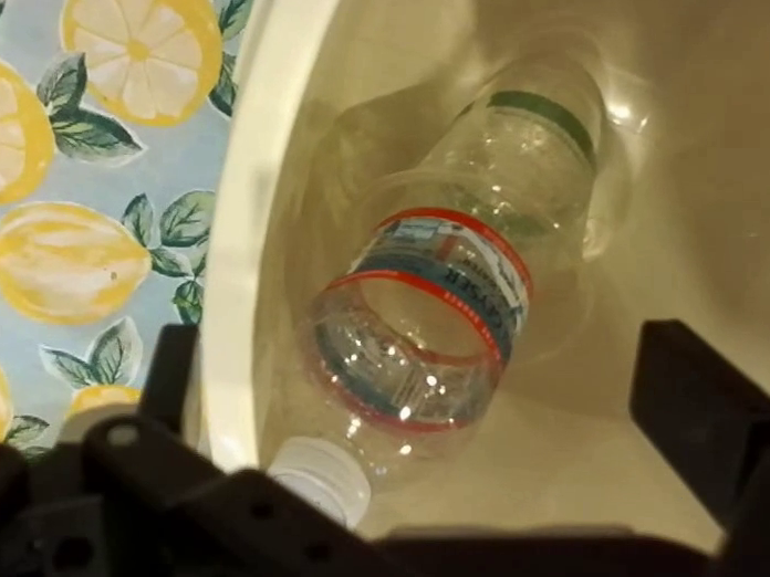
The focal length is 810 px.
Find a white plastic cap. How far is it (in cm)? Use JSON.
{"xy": [315, 470], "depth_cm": 22.0}
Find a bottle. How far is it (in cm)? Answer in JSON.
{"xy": [409, 329], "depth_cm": 25.4}
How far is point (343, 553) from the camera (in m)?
0.084
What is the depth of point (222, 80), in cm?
40.5
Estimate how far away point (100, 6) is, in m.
0.394
